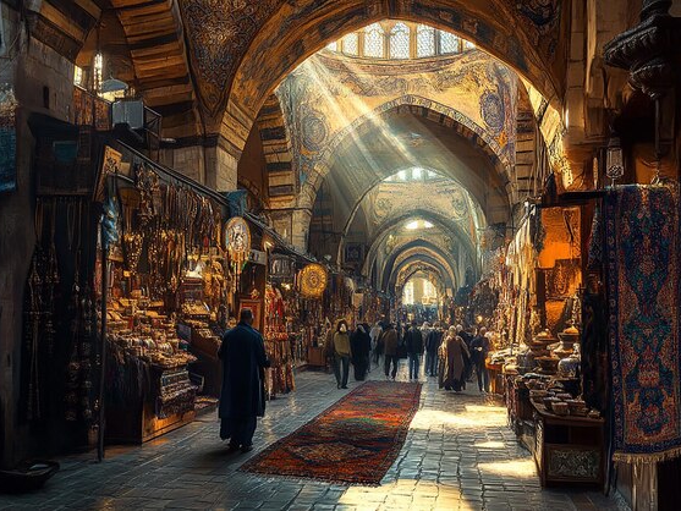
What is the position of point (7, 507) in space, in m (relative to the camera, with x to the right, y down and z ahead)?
(-2.05, 1.56, 4.04)

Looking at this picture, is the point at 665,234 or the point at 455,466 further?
the point at 455,466

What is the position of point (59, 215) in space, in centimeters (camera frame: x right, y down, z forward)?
(-239, -34, 557)

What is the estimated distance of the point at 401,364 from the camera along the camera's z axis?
19594 millimetres

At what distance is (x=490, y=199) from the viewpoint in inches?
725

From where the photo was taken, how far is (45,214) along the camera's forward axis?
5543 millimetres

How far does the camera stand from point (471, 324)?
2297cm

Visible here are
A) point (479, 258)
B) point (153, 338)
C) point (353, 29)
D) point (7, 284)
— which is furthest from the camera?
point (479, 258)

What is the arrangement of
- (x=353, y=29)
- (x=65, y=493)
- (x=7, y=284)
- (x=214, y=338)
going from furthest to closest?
(x=353, y=29) > (x=214, y=338) > (x=7, y=284) > (x=65, y=493)

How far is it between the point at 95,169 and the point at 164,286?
8.40 feet

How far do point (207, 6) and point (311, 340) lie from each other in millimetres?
8927

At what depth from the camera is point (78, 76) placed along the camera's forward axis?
9.05m

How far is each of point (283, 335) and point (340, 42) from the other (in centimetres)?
955

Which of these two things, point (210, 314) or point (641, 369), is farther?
point (210, 314)

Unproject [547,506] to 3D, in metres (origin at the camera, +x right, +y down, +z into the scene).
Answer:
(1.32, 1.61, 4.25)

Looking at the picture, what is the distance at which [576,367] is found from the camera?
5826mm

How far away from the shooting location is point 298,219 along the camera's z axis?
15.8 metres

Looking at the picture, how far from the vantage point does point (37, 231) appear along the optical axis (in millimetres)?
5503

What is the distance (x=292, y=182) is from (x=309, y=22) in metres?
5.66

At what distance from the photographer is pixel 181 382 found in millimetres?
7048

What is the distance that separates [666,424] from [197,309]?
20.8 feet

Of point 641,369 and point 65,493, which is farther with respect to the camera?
point 65,493

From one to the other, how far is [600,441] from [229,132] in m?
7.35
